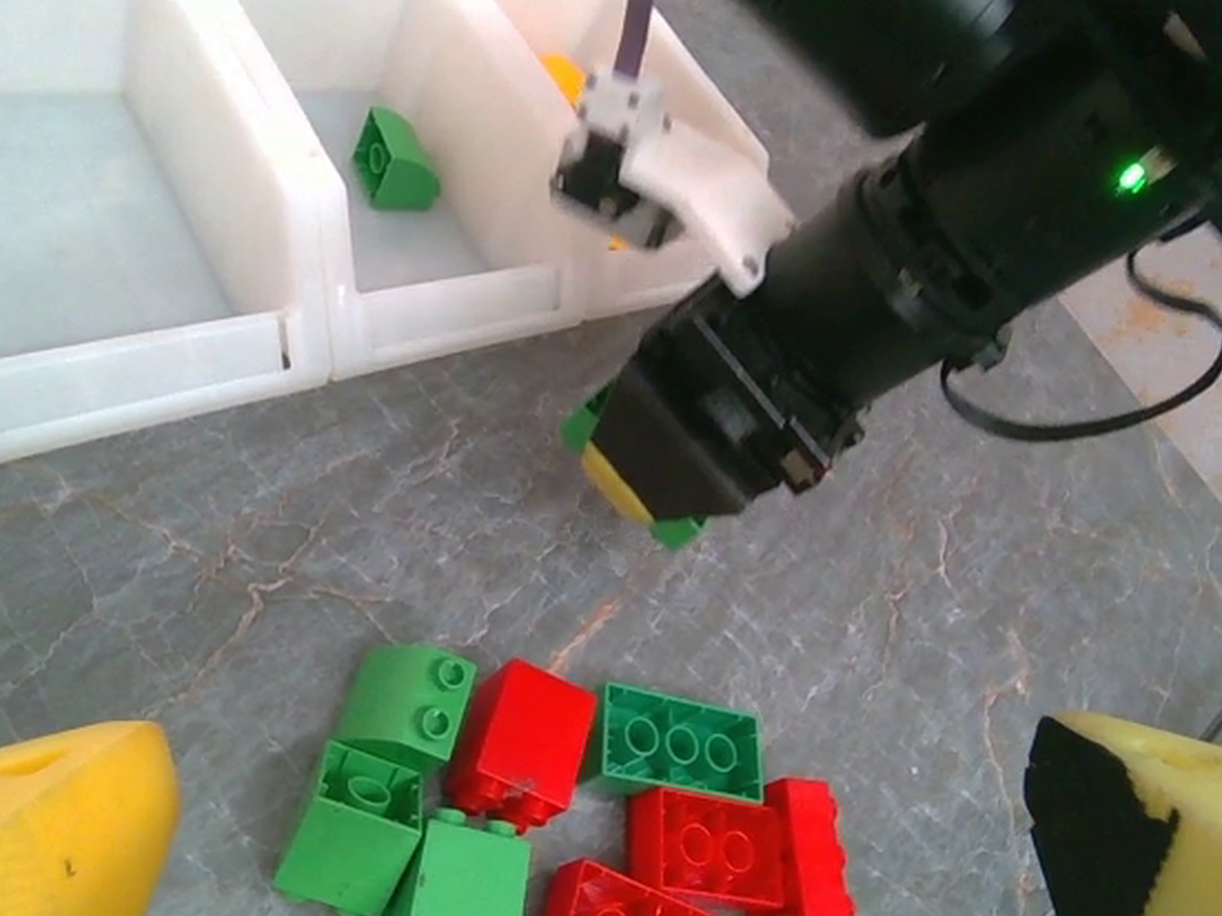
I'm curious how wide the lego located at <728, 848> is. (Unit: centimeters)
It's about 3.2 centimeters across.
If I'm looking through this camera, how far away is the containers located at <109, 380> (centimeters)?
Approximately 25.8 centimeters.
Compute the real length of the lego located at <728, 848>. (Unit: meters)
Probably 0.054 meters.
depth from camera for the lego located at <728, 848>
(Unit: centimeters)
Approximately 29.3 centimeters.
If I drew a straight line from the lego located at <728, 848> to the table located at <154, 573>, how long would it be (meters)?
The distance is about 0.208 meters.
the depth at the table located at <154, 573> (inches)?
About 10.8 inches.
